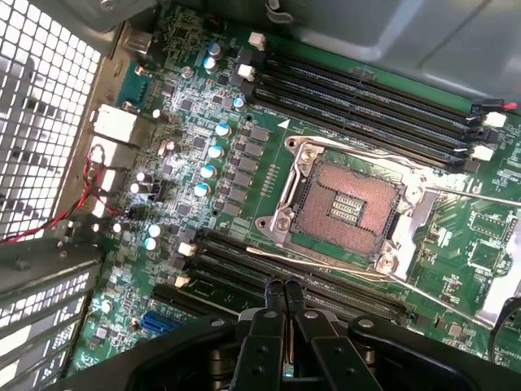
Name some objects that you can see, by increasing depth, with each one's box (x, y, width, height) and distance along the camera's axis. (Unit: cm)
1. red wire: [7, 145, 113, 98], 20.4 cm
2. green motherboard: [69, 7, 452, 368], 21.2 cm

